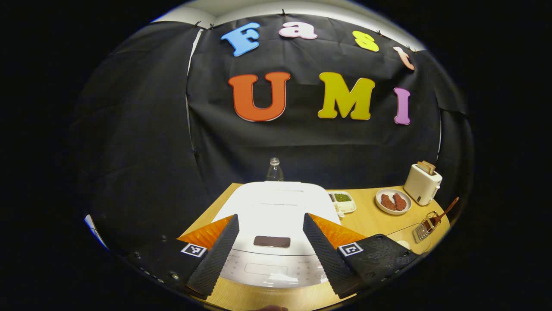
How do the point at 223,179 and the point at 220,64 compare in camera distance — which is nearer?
the point at 220,64

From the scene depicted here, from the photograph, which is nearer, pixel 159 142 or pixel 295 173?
pixel 159 142

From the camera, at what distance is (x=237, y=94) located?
23.62 inches

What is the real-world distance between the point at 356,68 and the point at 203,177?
1131 mm

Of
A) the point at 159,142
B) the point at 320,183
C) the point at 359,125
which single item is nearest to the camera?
the point at 159,142

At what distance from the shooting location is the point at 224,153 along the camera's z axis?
0.722 metres

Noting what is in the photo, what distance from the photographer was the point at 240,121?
654 mm

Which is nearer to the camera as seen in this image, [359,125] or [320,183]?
[359,125]

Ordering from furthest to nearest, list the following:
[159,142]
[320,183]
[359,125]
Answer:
[320,183] > [359,125] > [159,142]

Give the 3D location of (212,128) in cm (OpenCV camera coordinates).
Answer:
(-33.3, -17.9, 66.3)

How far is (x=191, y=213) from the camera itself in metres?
0.662

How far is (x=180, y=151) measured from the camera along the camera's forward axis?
0.599 metres

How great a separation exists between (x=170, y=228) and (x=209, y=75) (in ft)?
3.227

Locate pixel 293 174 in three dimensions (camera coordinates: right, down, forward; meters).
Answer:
(0.100, 0.101, 0.759)

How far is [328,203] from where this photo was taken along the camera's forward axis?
0.785 feet

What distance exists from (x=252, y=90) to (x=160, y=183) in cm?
69.2

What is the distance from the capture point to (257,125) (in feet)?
2.162

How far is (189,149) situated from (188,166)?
112 mm

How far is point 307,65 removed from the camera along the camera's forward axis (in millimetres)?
511

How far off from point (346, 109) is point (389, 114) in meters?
0.302

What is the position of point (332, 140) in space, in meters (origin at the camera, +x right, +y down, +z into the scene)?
(0.299, -0.108, 0.678)

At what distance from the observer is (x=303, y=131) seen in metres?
0.668

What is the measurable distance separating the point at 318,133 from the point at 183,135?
0.714 m
